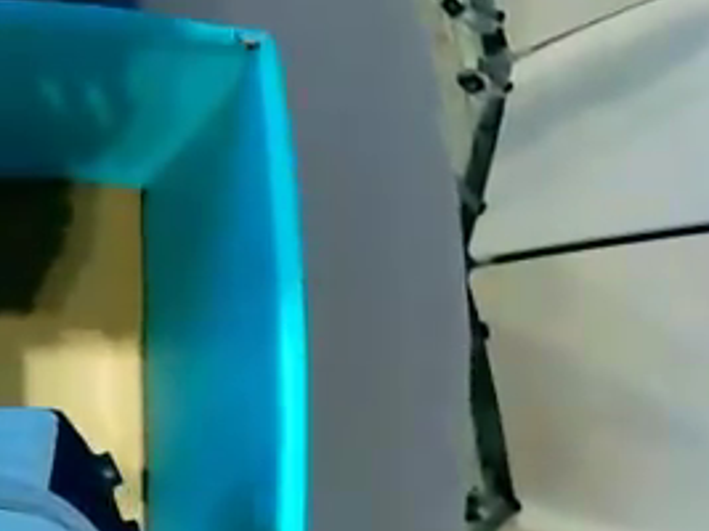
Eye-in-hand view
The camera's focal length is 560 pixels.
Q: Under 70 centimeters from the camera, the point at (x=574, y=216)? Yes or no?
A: no
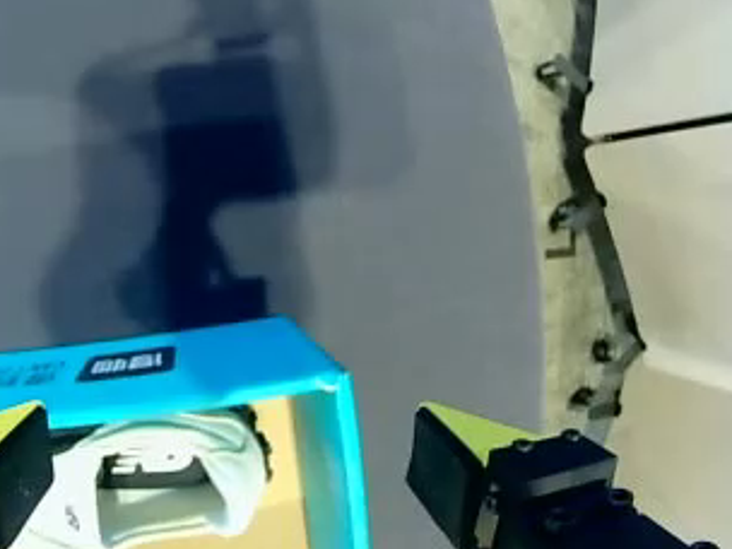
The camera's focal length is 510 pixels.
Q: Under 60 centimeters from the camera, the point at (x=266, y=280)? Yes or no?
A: yes
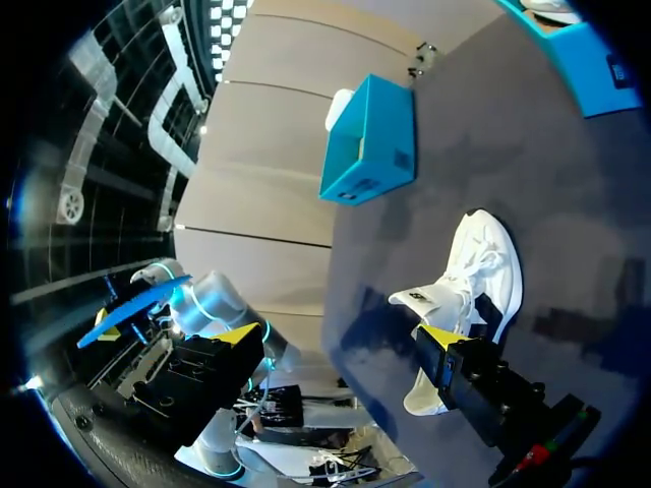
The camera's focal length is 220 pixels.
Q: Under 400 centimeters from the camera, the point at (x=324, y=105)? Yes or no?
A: yes
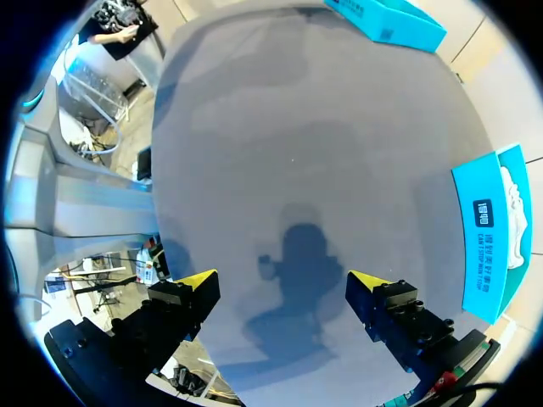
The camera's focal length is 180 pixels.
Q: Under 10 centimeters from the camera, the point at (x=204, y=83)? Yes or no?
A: no
